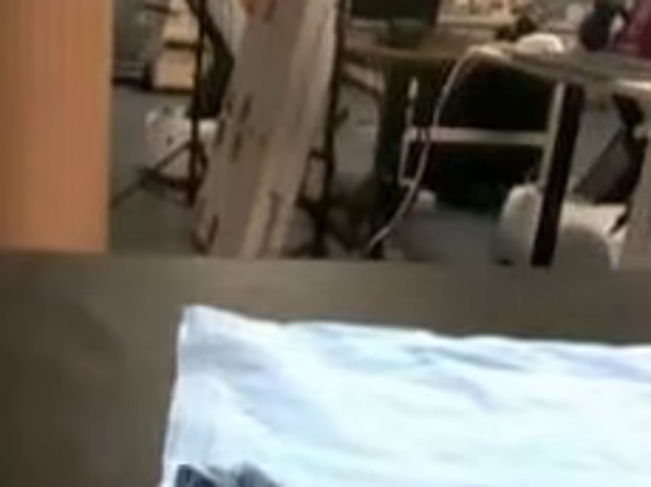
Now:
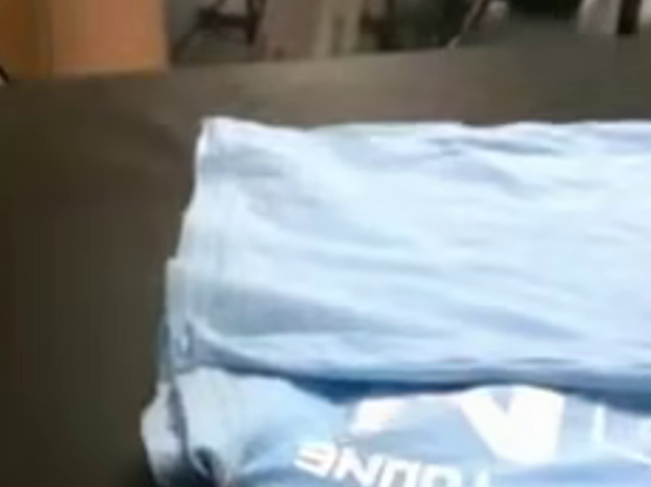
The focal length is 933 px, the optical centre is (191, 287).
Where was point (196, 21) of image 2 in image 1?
[138, 178]
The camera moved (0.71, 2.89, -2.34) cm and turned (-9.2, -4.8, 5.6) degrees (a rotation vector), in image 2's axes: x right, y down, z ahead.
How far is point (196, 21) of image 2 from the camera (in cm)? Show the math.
Same point in image 1: (138, 178)
Lens distortion: small
Without the rotation = (138, 178) rotated by (9.2, 4.8, -5.6) degrees = (198, 24)
Parallax in y = 24 - 21 = 3 px, too small to triangulate
Estimated depth ≈ 369.3 cm
